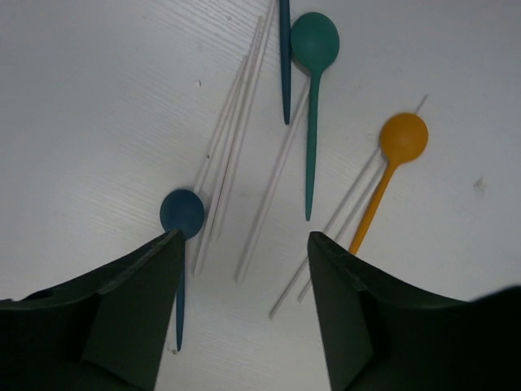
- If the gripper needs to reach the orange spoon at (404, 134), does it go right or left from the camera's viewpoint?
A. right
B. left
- A. right
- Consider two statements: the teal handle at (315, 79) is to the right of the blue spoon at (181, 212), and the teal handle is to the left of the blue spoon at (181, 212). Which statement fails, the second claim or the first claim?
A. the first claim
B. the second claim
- B. the second claim
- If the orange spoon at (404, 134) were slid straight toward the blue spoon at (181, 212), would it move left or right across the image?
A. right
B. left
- B. left
